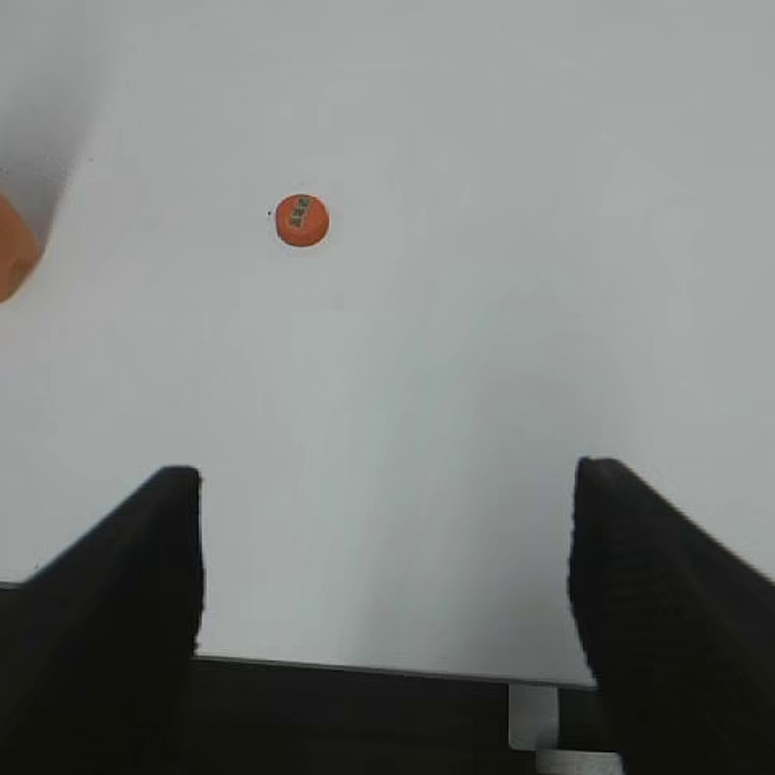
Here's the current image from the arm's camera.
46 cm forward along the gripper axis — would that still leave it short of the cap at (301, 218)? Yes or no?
No
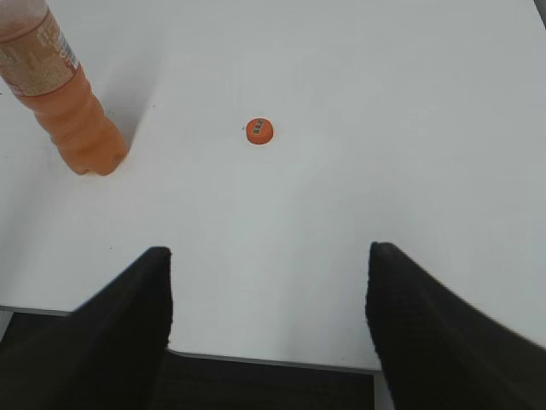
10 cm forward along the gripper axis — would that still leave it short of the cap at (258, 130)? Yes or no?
Yes
